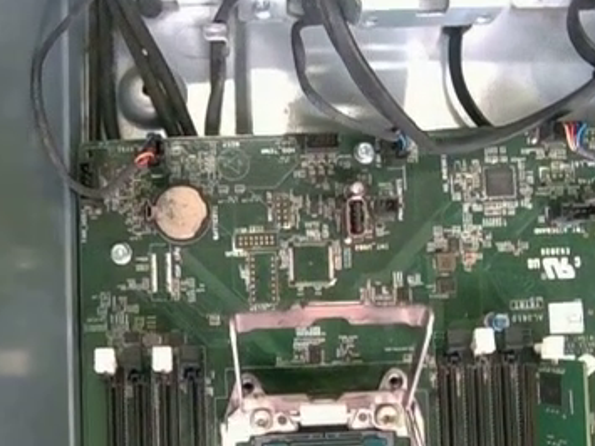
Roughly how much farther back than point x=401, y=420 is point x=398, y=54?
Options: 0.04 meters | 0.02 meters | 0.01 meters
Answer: 0.04 meters
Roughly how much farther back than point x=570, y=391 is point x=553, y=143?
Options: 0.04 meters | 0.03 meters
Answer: 0.04 meters
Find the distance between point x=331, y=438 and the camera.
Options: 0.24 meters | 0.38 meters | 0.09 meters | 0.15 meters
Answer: 0.24 meters
